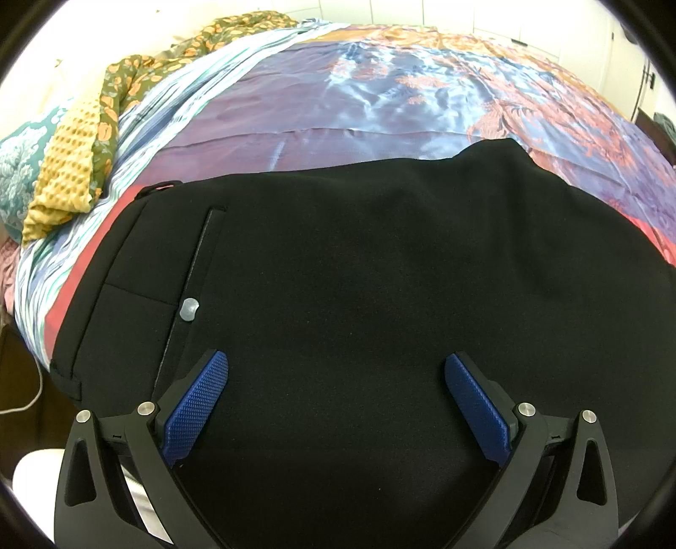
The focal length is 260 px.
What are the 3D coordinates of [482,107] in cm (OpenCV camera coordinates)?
(17.4, -20.6, 22.2)

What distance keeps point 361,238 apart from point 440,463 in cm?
9.7

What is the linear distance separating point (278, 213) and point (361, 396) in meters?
0.090

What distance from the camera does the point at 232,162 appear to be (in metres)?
0.202

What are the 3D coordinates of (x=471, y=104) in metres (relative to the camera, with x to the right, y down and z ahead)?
(0.159, -0.207, 0.225)

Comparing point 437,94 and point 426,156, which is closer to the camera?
point 426,156

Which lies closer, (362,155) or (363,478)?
(363,478)

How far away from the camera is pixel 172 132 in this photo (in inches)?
10.85

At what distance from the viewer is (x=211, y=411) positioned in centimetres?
8.1

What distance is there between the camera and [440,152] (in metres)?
0.179

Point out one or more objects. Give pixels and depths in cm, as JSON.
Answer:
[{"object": "bed cover", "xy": [317, 106], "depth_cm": 23.8}, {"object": "black pants", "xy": [359, 275], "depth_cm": 10.5}]

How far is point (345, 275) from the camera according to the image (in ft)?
0.345

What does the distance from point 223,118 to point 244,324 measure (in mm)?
293

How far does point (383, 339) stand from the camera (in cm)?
9.7

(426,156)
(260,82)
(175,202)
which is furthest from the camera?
(260,82)

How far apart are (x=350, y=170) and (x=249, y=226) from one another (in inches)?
2.51

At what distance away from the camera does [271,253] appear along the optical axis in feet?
0.366

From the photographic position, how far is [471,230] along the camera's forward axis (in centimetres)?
11.1
